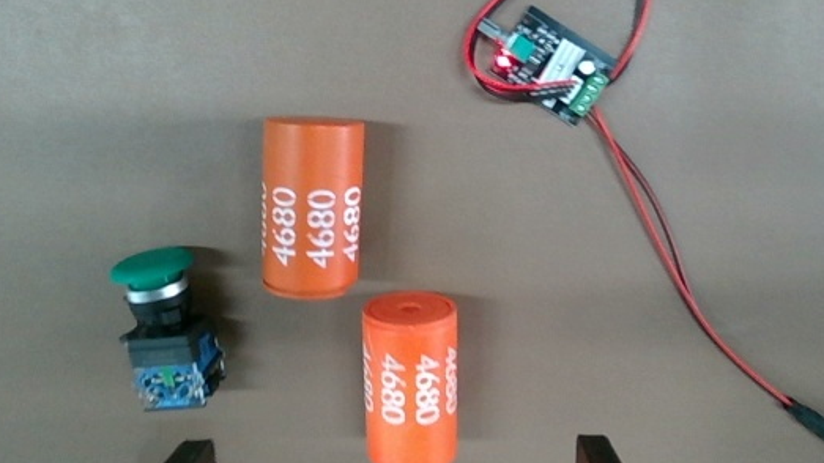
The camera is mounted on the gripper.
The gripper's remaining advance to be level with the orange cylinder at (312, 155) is 10.7 cm.
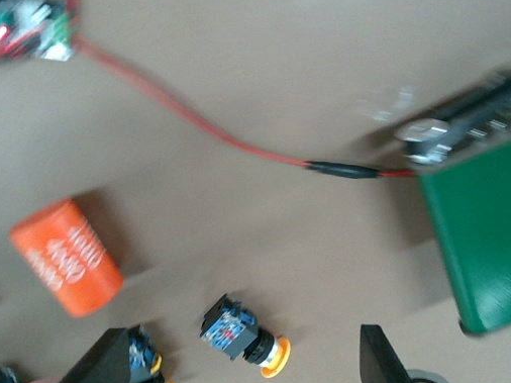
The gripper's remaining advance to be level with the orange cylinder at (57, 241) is 11.5 cm.
